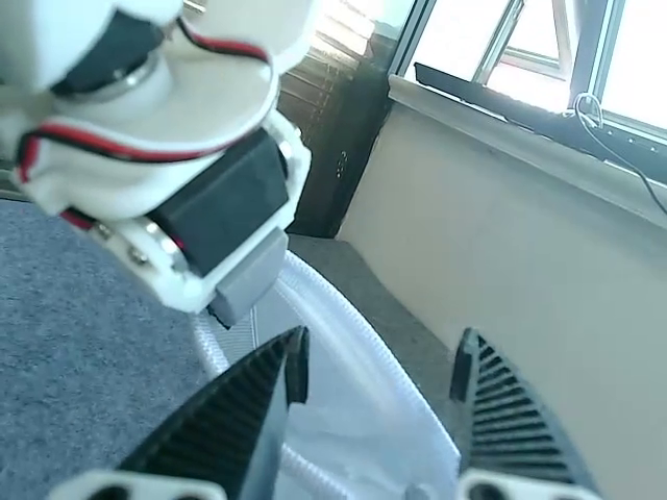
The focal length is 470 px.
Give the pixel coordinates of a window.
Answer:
(542,52)

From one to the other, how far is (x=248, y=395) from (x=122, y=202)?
1.89 inches

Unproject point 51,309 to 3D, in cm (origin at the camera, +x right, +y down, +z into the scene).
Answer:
(-23.6, 4.8, 37.7)

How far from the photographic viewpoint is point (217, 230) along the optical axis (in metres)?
0.115

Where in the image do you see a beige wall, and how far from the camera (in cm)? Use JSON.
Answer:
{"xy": [521, 260], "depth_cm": 53.5}

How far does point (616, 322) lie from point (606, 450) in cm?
12.3

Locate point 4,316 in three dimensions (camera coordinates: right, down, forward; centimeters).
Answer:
(-25.5, 4.9, 35.0)

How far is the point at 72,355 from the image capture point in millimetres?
344

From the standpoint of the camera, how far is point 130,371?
35.4 cm

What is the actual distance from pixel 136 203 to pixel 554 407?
19.92 inches

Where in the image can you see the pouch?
(354, 427)

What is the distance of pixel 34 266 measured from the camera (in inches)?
16.47

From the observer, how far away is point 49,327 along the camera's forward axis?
14.15 inches

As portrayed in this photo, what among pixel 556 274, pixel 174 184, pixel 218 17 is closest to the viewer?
pixel 174 184

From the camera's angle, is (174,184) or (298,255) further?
(298,255)

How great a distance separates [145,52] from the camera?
0.103 m

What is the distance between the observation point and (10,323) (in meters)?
0.346

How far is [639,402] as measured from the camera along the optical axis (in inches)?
17.02

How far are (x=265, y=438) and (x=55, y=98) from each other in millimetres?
88

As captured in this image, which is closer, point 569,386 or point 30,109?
point 30,109
